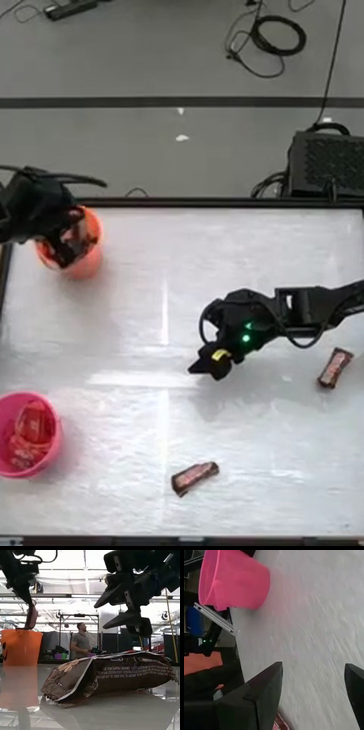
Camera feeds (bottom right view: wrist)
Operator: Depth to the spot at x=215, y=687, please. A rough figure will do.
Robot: 122 cm
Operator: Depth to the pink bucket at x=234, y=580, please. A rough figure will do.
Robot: 32 cm
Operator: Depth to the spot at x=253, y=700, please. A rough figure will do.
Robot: 6 cm
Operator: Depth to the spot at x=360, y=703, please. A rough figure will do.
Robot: 8 cm
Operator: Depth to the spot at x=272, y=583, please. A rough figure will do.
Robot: 37 cm
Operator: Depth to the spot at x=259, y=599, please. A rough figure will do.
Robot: 38 cm
